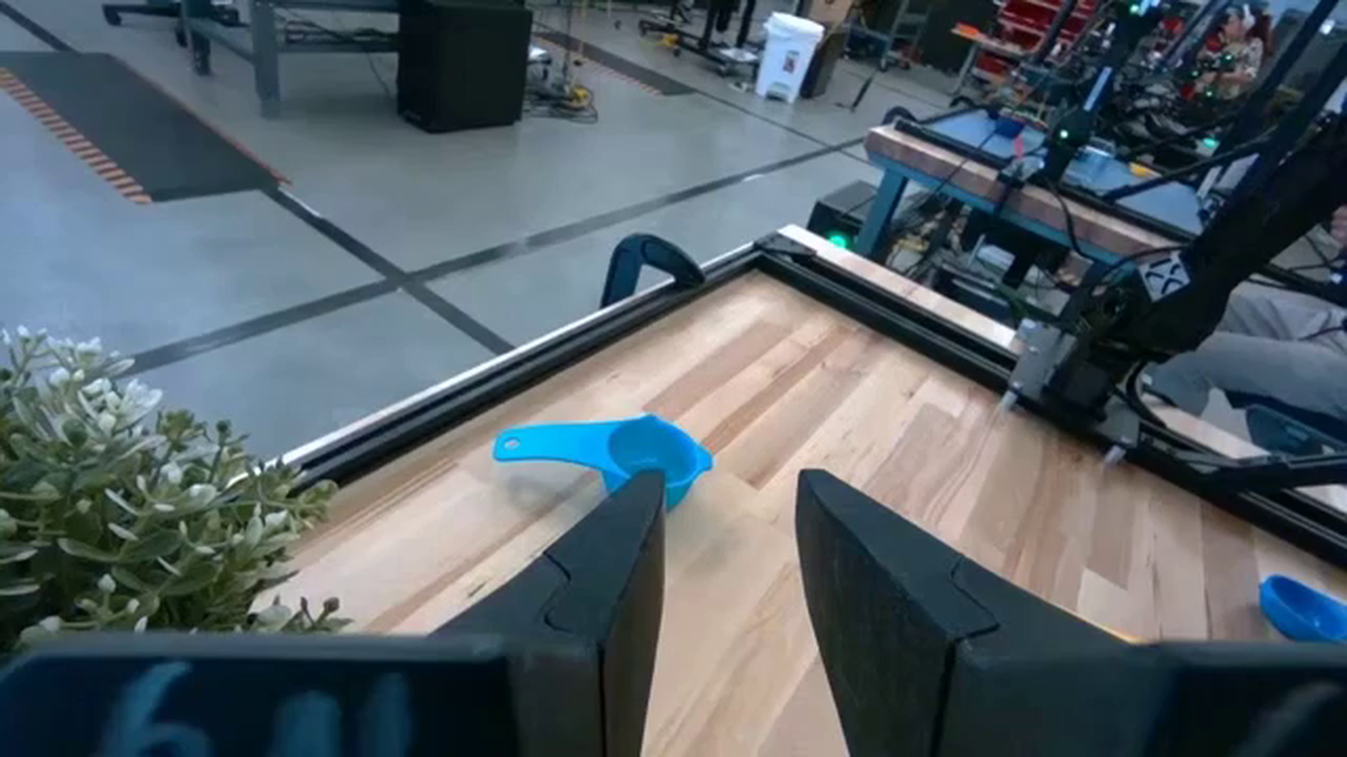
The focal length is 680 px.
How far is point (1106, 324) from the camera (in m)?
0.641
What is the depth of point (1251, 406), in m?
1.901
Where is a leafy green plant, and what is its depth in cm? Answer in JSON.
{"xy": [152, 524], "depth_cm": 14.2}
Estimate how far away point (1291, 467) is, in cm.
59.6
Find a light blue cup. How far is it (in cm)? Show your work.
Pixel: (634, 444)
Edge pixels: (531, 425), (701, 472)
Size in the image = sqrt((701 - 531)^2 + (472 - 425)^2) = 176 px
True size ≈ 11.6 cm
Distance = focal length * true size / size in the image = 680 * 11.6 / 176 = 44.8 cm
